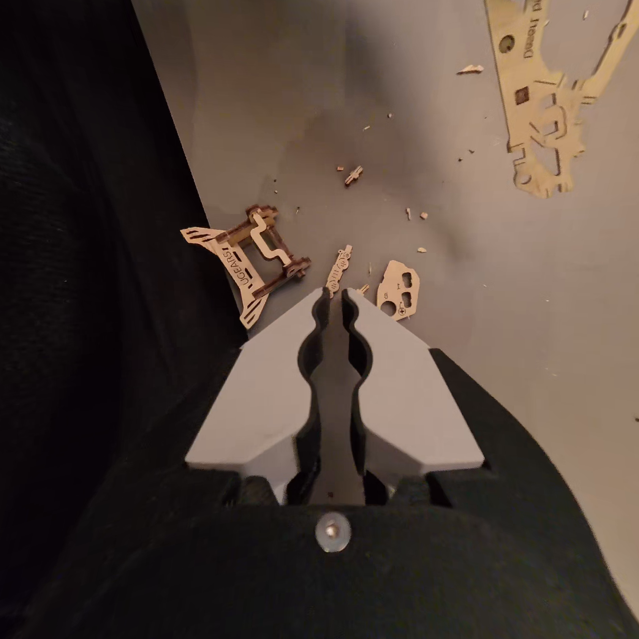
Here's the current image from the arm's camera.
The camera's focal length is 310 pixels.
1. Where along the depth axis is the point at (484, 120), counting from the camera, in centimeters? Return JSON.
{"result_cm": 15.2}
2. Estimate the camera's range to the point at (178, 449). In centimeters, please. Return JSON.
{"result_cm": 6.7}
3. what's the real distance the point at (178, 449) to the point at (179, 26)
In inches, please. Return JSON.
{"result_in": 8.8}
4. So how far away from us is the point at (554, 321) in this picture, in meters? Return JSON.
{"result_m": 0.144}
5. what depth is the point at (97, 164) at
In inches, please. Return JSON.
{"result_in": 6.9}
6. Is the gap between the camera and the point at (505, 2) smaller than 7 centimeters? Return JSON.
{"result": false}
